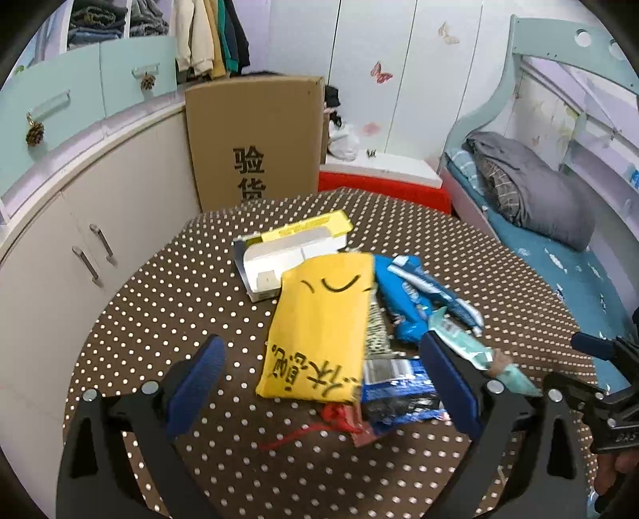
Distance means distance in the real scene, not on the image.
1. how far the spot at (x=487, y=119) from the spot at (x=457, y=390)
171.5 cm
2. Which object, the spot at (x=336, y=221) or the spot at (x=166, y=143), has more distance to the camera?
the spot at (x=166, y=143)
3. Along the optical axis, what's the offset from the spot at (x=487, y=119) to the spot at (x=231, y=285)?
-87.5 cm
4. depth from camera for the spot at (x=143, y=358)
14.2 cm
